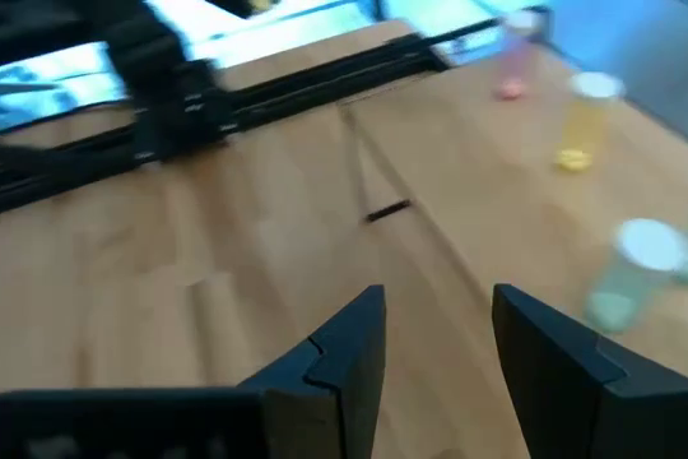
* **required lateral move for the yellow bottle near (595, 87):** right
* **the yellow bottle near (595, 87) along-axis offset from fingertips:** 6.1 inches
* **hand-cam up/down offset from the gripper's centerline to the yellow bottle near (595, 87):** up by 1.9 inches
